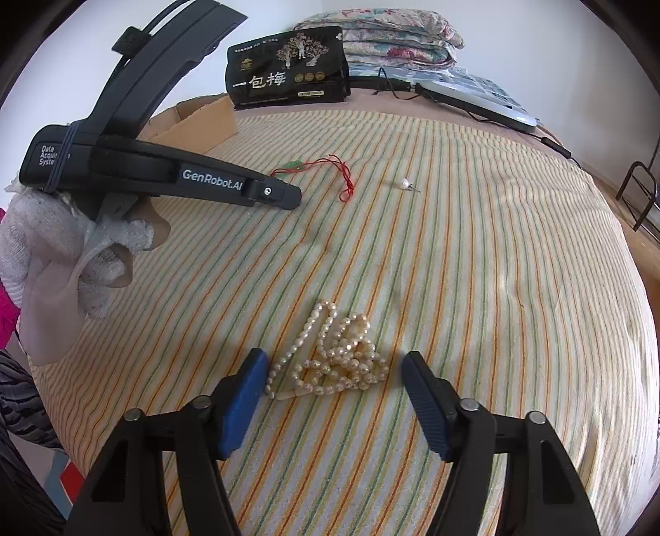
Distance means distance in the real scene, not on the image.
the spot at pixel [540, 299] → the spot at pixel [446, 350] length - 8.1 cm
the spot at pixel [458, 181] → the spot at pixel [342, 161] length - 10.8 cm
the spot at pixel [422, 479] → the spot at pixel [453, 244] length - 13.9 cm
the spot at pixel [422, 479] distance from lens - 8.2 cm
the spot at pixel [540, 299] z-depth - 12.4 cm
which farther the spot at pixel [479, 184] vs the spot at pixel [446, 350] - The spot at pixel [479, 184]
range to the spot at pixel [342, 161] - 21.7 cm
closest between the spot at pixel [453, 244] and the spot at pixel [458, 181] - The spot at pixel [453, 244]
